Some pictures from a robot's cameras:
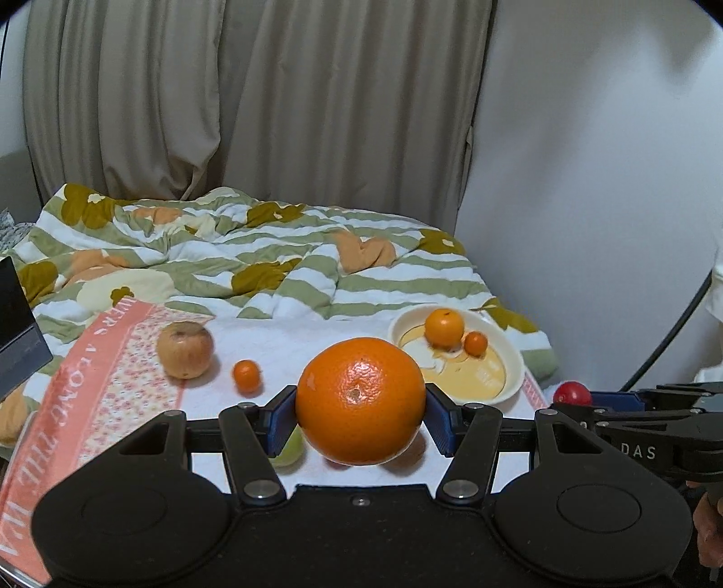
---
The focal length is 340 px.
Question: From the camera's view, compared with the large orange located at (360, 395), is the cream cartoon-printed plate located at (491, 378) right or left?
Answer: Right.

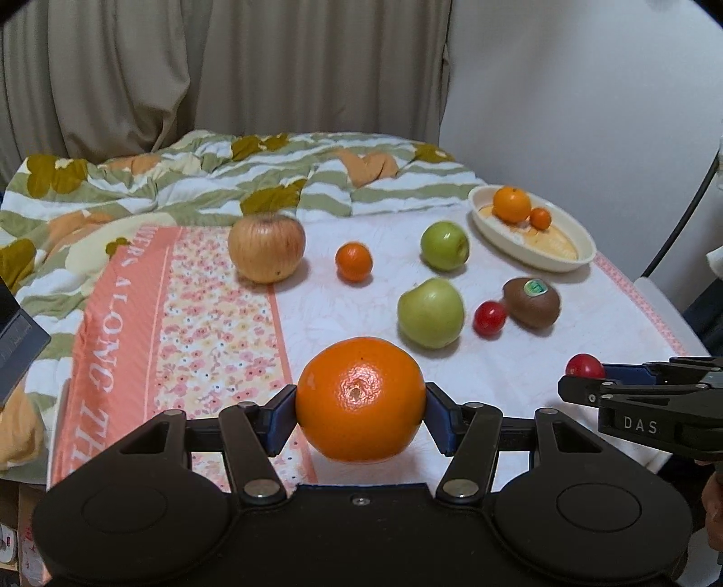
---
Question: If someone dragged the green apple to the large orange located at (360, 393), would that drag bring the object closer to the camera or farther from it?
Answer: Closer.

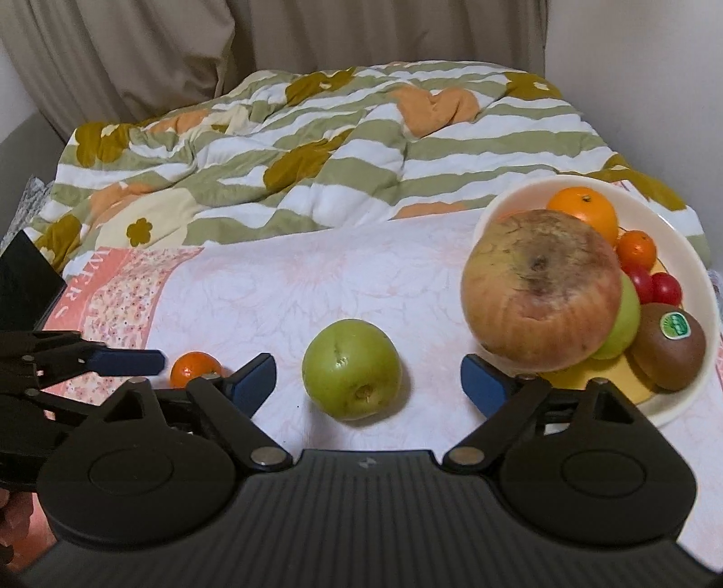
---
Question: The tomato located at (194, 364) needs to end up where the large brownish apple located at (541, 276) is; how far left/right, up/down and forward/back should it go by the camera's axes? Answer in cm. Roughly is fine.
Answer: Right 17 centimeters / up 5 centimeters / back 7 centimeters.

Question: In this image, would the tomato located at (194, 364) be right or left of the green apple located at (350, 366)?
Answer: Left.

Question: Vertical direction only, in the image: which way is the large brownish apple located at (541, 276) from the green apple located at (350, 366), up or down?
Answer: Up.

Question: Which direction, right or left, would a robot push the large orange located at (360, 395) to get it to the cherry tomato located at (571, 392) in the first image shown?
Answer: Right.

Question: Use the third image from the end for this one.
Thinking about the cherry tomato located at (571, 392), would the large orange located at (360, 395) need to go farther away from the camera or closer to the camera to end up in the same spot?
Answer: Farther.

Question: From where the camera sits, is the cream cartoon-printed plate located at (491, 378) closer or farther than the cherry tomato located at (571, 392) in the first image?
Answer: Farther.

